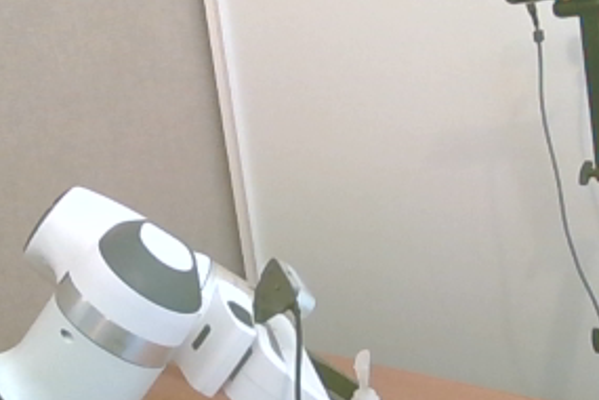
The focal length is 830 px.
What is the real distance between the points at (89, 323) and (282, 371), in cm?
15.2
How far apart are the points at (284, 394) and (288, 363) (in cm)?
4.6
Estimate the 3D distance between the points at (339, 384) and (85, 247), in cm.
29.4
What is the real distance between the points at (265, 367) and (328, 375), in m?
0.15
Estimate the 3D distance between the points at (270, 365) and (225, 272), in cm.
10.1
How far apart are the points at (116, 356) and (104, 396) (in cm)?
3.1
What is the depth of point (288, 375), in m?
0.62
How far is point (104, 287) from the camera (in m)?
0.55
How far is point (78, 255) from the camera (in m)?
0.58
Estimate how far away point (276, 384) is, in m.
0.62
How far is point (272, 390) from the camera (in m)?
0.62
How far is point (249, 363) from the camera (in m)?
0.63
